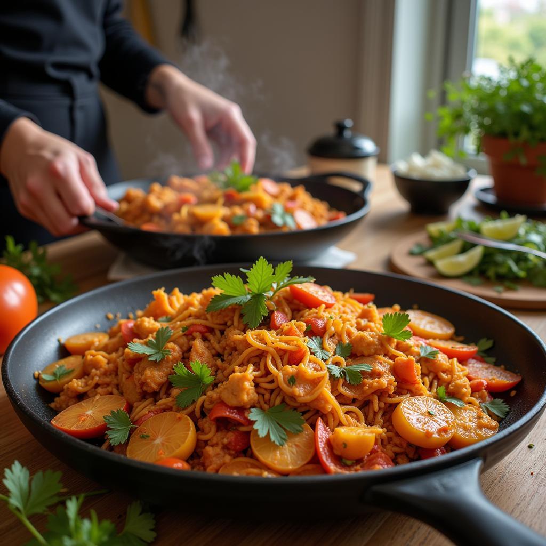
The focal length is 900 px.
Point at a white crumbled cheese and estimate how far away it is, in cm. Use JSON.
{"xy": [431, 167], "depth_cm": 133.5}
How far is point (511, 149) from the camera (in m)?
1.251
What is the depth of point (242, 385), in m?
0.735
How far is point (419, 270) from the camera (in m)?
1.088
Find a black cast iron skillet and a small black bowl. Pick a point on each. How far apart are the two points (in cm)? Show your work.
Black cast iron skillet: at (240, 245), depth ~ 98.8 cm
Small black bowl: at (432, 192), depth ~ 127.3 cm
Gap in the image plane ~ 27.4 cm
Depth gap = 127.3 - 98.8 = 28.5 cm
Straight-line distance = sqrt(gap in the image plane**2 + depth gap**2) = sqrt(27.4**2 + 28.5**2) = 39.5 cm
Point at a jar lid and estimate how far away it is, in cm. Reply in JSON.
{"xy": [343, 143], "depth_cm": 139.2}
